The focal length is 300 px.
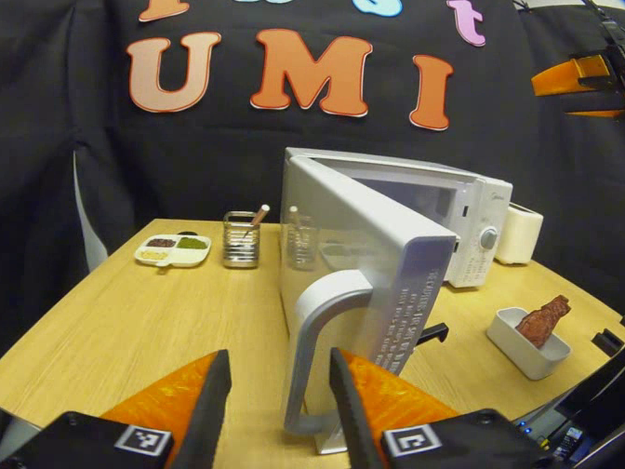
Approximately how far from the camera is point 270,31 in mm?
703

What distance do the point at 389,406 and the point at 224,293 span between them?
0.44 metres

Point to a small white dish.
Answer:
[524, 345]

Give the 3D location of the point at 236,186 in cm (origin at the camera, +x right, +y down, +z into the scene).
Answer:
(-23.7, -17.2, 90.3)

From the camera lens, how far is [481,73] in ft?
2.81

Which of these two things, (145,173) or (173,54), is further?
(145,173)

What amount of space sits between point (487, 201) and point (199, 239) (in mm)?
625

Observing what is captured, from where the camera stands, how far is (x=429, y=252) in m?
0.13

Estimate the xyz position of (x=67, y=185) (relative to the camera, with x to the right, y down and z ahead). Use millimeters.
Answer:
(-810, -185, 734)

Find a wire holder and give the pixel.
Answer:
(241, 240)

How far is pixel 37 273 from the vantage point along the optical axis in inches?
23.71

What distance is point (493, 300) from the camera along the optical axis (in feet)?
1.72

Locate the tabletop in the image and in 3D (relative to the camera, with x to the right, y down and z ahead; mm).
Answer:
[127,336], at (-247, 162, 328)

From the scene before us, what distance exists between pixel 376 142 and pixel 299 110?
0.27 metres

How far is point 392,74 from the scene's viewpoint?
2.686ft

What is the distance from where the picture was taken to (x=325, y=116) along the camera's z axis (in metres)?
0.85

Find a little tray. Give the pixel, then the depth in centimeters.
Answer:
(173,250), 59.2 centimeters

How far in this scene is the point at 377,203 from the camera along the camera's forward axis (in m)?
0.18

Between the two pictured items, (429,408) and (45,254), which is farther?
(45,254)

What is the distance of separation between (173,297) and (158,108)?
689 millimetres

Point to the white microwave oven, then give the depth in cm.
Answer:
[472, 214], 49.3 cm

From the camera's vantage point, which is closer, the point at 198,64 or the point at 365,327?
the point at 365,327
